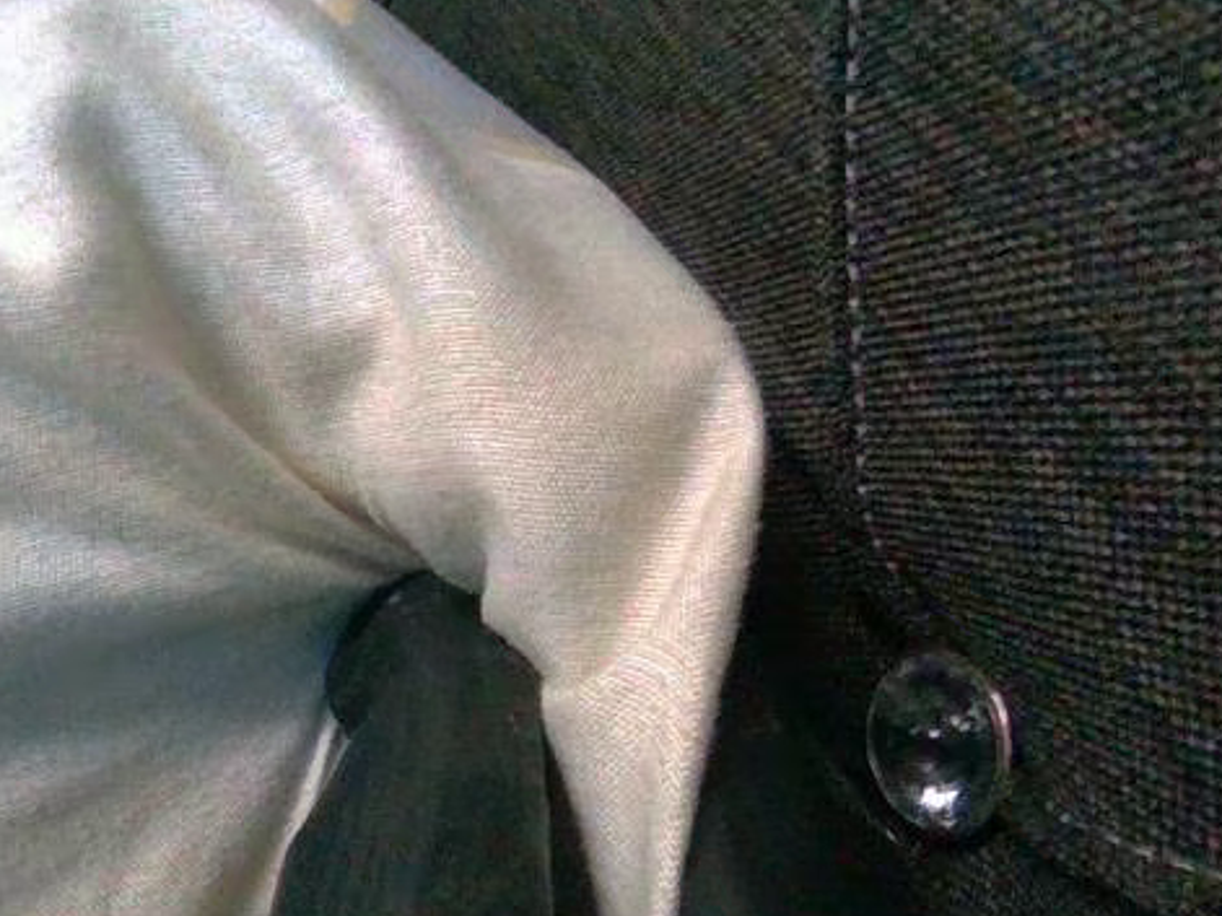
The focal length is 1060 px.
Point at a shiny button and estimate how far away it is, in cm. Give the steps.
Pixel: (937, 738)
Opposite edges: (940, 650), (940, 836)
Apparent size = 836 − 650 = 186 px
Actual size ≈ 1.4 cm
Distance = focal length × actual size ÷ apparent size = 1060 × 1.4 ÷ 186 = 8.0 cm
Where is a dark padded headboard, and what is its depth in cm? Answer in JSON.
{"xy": [1096, 289], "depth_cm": 6.2}
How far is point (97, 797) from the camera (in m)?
0.074
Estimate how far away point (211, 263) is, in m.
0.075
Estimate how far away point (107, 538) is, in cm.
7.5
